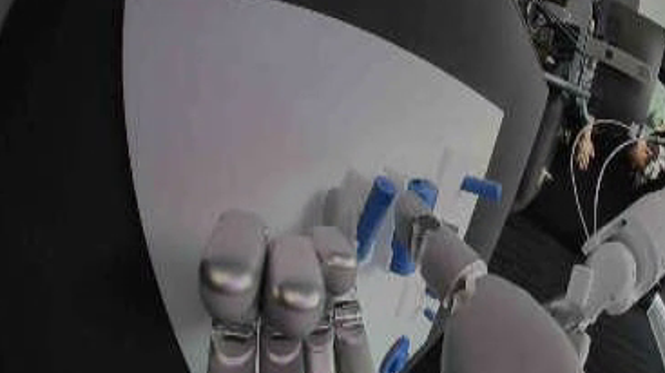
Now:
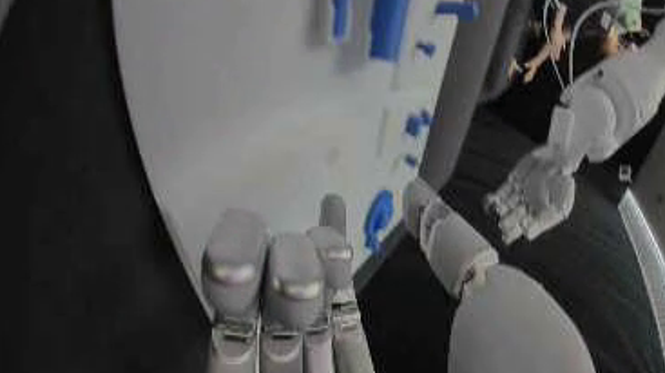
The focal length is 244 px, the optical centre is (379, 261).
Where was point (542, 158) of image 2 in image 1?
[561, 309]
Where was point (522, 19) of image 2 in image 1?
[553, 127]
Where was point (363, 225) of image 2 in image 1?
[378, 368]
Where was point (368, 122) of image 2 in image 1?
[388, 297]
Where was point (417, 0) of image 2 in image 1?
[443, 186]
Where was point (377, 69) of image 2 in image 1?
hidden
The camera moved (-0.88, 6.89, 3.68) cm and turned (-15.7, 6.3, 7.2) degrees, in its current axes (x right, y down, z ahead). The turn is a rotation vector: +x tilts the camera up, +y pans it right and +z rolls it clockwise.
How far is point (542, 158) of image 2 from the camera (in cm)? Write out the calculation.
Same point in image 1: (561, 309)
Lens distortion: too large to triangulate
Estimated depth ≈ 34.6 cm
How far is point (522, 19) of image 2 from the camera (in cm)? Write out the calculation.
Same point in image 1: (553, 127)
Lens distortion: too large to triangulate
Estimated depth ≈ 104.4 cm
